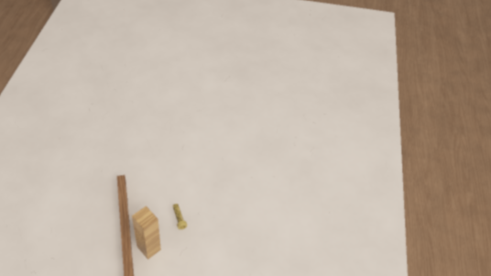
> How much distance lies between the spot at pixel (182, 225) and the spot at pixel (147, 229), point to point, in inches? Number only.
2.9
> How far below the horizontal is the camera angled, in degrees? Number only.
50
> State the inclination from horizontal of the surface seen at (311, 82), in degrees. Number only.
0
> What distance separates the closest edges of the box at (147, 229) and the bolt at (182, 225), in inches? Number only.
1.2
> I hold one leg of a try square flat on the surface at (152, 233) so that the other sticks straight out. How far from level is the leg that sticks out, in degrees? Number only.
0
